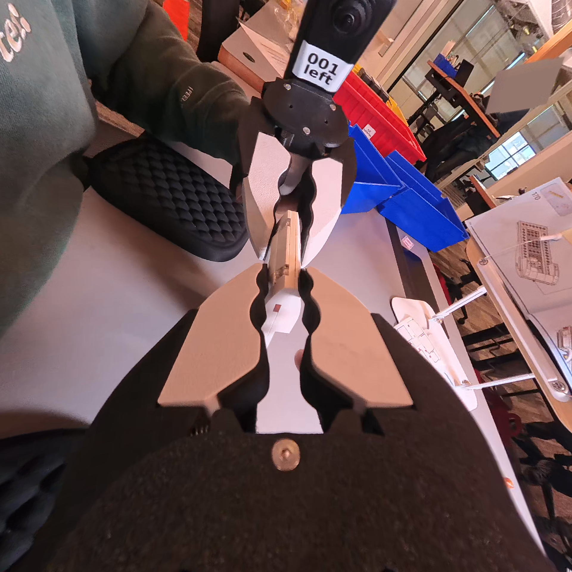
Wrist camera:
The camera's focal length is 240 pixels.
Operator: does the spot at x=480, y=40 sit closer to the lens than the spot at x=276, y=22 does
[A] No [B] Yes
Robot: A
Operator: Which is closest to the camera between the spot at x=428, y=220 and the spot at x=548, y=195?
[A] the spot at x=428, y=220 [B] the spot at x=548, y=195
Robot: B
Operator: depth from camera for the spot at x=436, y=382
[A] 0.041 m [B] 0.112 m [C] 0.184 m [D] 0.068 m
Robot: D
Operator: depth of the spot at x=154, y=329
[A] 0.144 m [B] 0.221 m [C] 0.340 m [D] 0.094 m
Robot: B
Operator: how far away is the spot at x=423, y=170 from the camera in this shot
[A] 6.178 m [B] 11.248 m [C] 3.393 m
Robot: C
